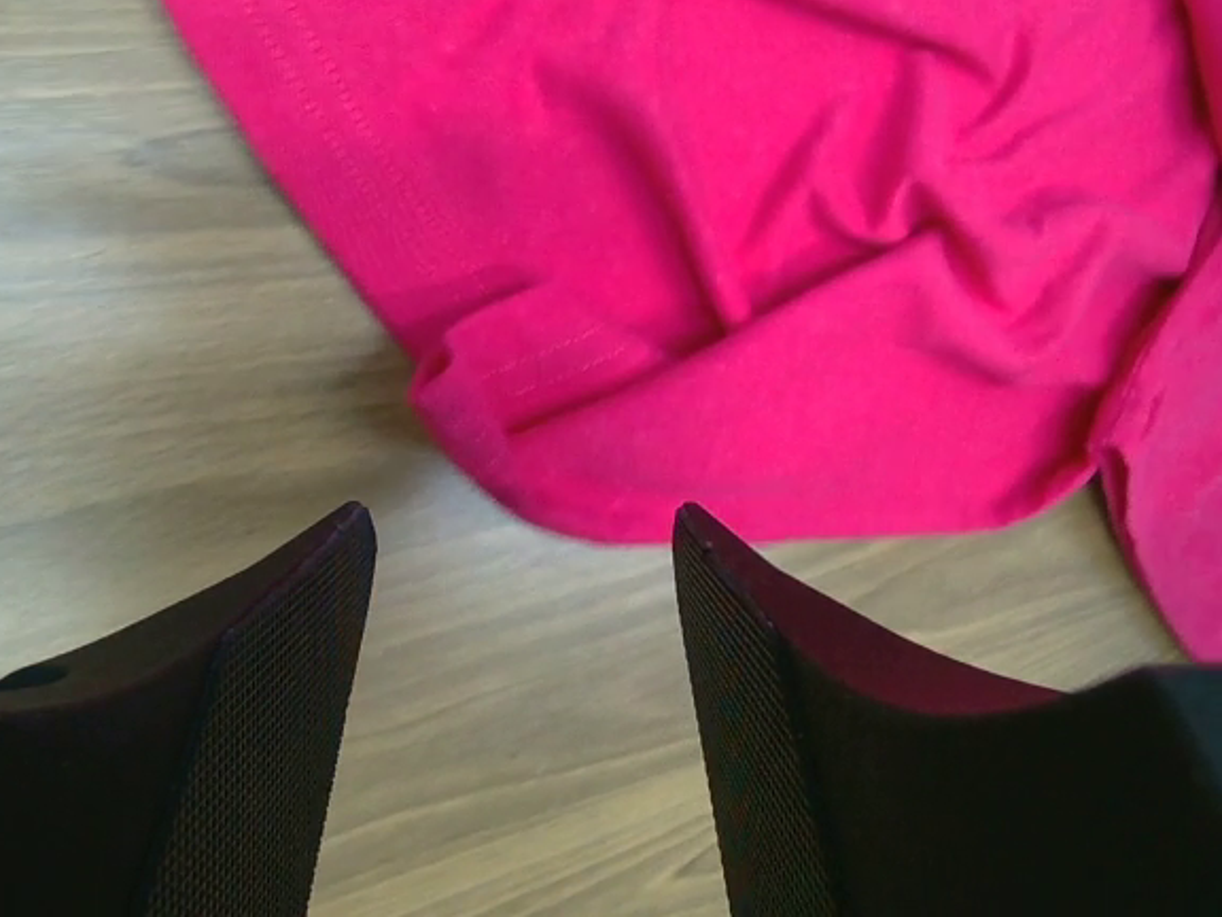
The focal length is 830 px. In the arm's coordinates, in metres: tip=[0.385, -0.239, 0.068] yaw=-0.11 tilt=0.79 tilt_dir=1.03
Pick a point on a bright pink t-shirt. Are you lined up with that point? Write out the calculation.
Bright pink t-shirt: at (794, 217)
Where the gripper would land if lowered straight down: (463, 480)
Offset right in the picture: about 0.090 m
Offset up in the picture: about 0.057 m
Picture right, in the arm's axes = (cos(yaw), sin(yaw)) = (cos(-0.11), sin(-0.11)) = (0.994, -0.110)
Picture up, in the arm's axes = (-sin(yaw), cos(yaw)) = (0.110, 0.994)
Move = offset right * picture right + offset up * picture up = 0.090 * (0.994, -0.110) + 0.057 * (0.110, 0.994) = (0.096, 0.047) m
Target = tip + move = (0.385, -0.239) + (0.096, 0.047) = (0.481, -0.192) m
Distance to move = sqrt(0.096^2 + 0.047^2) = 0.107 m
Lined up (within 0.02 m)? 0.107 >= 0.02, so no
